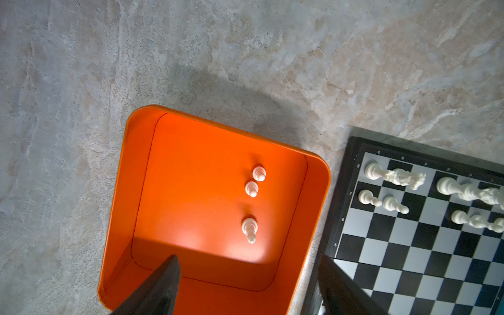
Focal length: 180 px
- In centimeters, what are the coordinates of the white pawn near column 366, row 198 in a camera-aligned frame (x right, y down, z forward) whose origin is the gripper's fingertip point?
= 13.8, -1.1, 11.1
